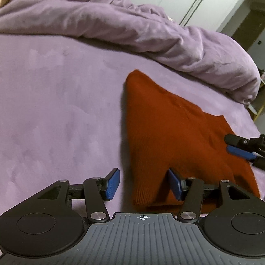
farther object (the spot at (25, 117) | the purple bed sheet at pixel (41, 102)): The purple bed sheet at pixel (41, 102).
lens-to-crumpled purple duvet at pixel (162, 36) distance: 43.0 cm.
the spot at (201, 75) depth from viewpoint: 52.7 cm.
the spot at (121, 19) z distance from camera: 38.8 cm.
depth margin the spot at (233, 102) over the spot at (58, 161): 40.4 cm.
